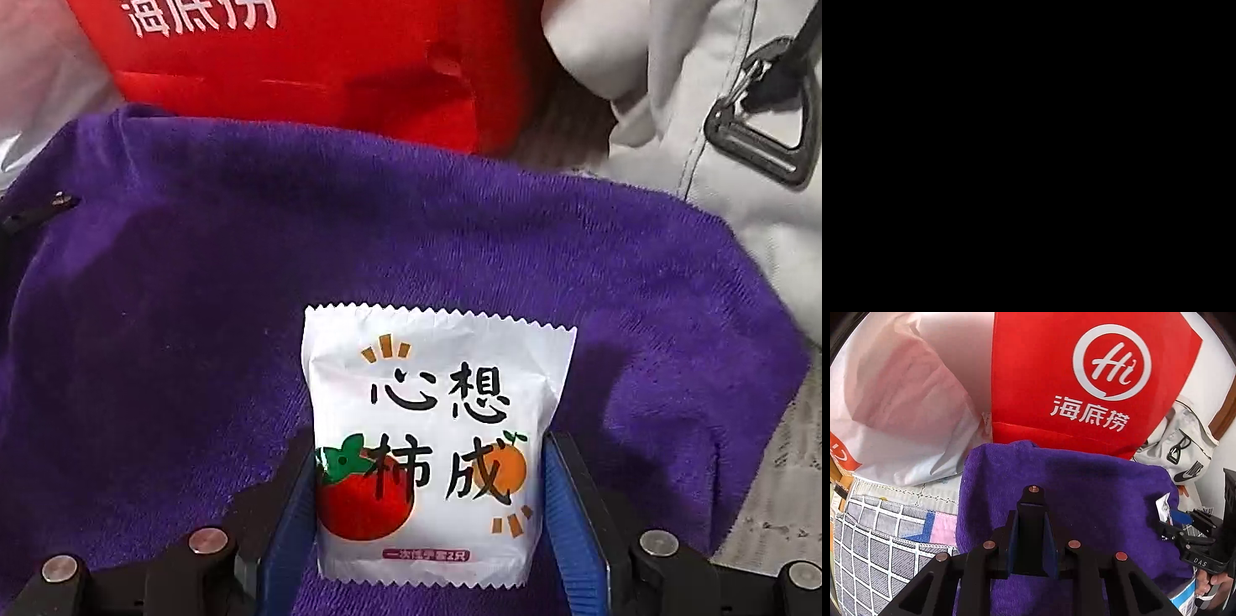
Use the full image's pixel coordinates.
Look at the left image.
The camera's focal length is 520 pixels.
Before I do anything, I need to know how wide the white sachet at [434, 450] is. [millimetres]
51 mm.

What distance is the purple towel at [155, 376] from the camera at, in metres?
0.175 m.

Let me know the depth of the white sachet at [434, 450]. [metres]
0.107 m.

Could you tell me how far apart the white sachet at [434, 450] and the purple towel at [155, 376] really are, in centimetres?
12.6 cm.

